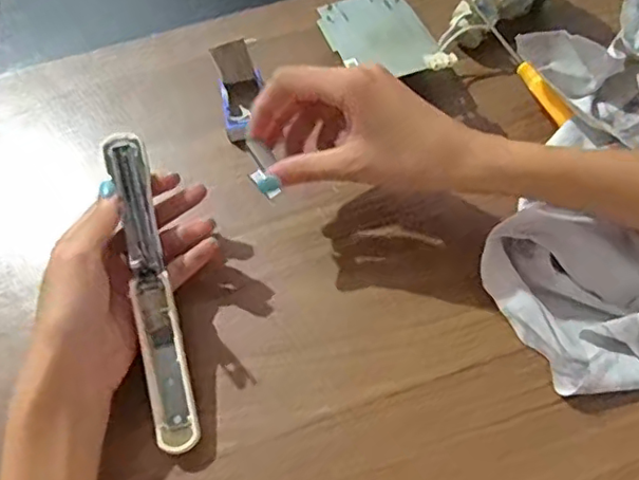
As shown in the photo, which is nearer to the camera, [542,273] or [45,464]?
[45,464]

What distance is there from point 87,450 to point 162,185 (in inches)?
5.71

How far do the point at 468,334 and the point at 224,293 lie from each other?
142 mm

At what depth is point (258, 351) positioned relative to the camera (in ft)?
1.154

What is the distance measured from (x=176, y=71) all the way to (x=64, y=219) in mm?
133

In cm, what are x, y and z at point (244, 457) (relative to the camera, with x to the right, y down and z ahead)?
(-3.7, 11.0, 32.2)

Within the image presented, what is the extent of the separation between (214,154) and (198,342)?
0.129 metres

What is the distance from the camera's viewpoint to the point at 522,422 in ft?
1.028

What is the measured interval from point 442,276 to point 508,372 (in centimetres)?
6.5

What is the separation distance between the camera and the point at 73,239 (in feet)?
1.073

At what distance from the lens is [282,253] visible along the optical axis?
1.256 ft

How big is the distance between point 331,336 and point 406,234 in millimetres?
77

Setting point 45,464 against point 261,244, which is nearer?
point 45,464

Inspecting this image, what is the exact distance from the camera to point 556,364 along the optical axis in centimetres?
32.3

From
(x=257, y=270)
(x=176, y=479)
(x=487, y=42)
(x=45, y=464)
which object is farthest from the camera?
(x=487, y=42)

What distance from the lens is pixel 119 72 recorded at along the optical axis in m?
0.474

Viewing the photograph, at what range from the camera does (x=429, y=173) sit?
1.024 feet

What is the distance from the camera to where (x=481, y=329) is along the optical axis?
1.104 ft

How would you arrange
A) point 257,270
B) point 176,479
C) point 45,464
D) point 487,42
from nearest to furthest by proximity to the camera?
point 45,464 → point 176,479 → point 257,270 → point 487,42

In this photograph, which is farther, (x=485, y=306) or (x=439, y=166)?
(x=485, y=306)

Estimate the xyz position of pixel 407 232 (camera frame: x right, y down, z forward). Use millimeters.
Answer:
(54, -5, 375)

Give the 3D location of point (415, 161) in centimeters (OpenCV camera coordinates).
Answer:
(4.9, -4.0, 31.3)

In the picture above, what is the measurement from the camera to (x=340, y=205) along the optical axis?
0.390 metres
